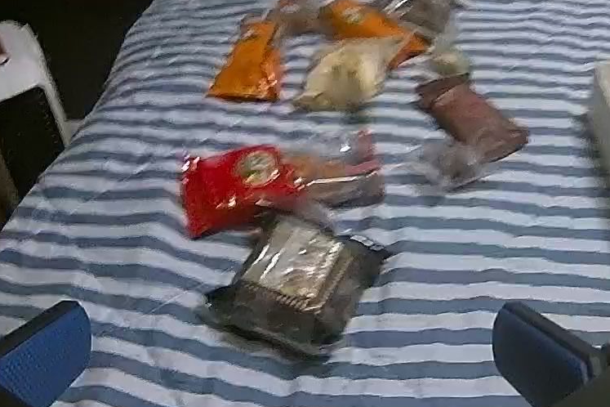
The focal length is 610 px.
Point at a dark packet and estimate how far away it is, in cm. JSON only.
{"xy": [293, 288], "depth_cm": 31.1}
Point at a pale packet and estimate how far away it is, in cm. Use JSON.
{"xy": [345, 72], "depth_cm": 46.3}
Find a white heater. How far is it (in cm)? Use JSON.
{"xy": [12, 91], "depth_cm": 62.4}
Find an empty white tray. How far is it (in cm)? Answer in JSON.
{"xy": [604, 100], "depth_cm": 41.4}
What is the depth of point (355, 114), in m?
0.470
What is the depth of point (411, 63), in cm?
52.1
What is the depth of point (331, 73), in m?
0.465
